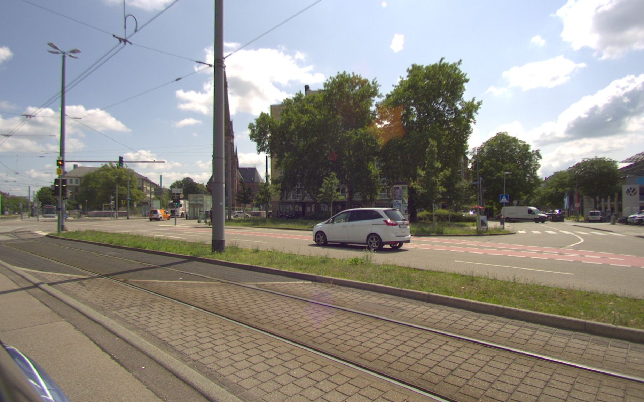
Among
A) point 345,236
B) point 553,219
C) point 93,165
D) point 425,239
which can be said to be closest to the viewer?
point 425,239

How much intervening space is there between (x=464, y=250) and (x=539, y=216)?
49041mm

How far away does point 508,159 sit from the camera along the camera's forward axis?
6903 centimetres

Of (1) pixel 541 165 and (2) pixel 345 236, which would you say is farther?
(1) pixel 541 165

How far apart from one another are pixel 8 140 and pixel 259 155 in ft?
117

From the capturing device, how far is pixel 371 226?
1342 cm

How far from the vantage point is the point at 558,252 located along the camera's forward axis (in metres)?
14.0

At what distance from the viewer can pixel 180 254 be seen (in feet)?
38.1

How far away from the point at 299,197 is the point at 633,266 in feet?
198

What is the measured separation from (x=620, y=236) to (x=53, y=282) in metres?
30.6

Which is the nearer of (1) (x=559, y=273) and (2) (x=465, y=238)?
(1) (x=559, y=273)

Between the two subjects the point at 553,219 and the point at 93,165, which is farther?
the point at 553,219

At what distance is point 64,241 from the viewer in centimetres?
1827

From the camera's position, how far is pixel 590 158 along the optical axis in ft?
207

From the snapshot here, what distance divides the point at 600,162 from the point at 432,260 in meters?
67.3

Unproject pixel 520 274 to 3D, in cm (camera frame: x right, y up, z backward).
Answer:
(486, -174, -863)

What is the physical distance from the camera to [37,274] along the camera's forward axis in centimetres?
869

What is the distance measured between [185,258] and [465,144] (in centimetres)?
3726

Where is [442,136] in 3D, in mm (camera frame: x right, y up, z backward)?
(13500, 7079, -39311)

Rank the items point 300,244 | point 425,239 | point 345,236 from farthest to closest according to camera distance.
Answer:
point 300,244 → point 345,236 → point 425,239

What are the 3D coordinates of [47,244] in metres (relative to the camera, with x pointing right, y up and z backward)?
(-14.08, -2.17, -17.42)

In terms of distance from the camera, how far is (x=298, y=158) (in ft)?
150

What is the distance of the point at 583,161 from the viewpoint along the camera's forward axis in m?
62.5
